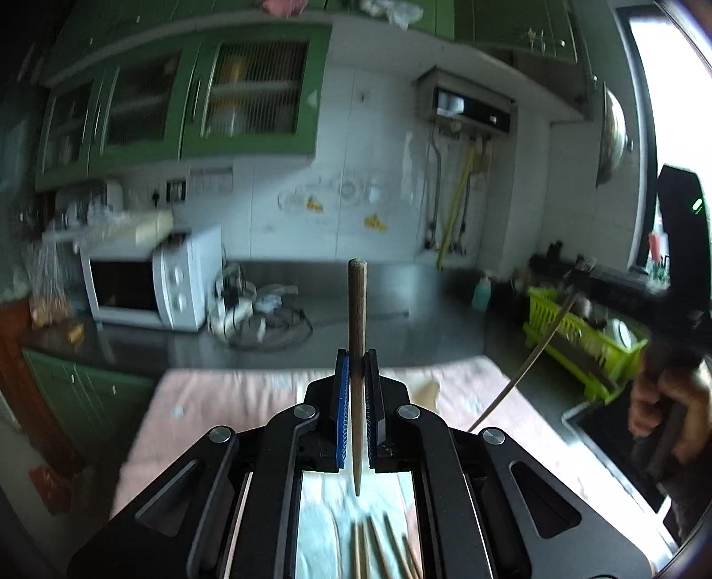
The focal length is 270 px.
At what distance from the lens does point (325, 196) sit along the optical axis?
972mm

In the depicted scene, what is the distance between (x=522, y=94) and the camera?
688 millimetres

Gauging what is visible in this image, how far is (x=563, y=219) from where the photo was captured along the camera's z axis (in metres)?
0.905

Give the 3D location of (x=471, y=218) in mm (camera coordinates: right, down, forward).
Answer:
(494, -305, 1103)

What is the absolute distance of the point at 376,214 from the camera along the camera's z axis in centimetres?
103.9

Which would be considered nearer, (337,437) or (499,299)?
(337,437)

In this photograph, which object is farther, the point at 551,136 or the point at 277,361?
the point at 551,136

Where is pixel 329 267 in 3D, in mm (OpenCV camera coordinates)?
(-115, -81, 1055)

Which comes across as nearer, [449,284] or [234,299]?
[234,299]

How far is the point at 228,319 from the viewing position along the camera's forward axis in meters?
0.731

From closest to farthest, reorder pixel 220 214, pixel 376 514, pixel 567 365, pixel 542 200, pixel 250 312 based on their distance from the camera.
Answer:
pixel 376 514 < pixel 567 365 < pixel 250 312 < pixel 220 214 < pixel 542 200

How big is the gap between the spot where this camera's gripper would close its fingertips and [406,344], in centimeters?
65.2

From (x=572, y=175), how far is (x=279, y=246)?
1250 mm

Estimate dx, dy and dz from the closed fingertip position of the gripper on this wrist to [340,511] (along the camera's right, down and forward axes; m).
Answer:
(-0.024, 0.266, 0.148)

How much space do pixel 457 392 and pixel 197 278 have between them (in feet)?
2.330

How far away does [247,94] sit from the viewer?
57.3 centimetres

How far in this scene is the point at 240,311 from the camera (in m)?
0.785

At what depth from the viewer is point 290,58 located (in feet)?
1.770

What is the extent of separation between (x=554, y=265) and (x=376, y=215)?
91.4 centimetres

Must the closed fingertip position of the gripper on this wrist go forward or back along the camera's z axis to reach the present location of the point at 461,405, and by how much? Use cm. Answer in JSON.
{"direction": "forward", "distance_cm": 37.2}

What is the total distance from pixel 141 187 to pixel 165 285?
54.8cm

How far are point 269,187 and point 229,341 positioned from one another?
56.6 centimetres

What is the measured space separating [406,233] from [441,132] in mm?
456

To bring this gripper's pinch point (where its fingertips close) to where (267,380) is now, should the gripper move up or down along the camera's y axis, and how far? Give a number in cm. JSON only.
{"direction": "down", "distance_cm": 15.8}

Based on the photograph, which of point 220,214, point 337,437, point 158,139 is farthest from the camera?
point 220,214

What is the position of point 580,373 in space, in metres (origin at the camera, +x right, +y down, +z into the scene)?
(0.611, 0.236, 0.547)

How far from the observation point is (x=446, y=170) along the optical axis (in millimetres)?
1015
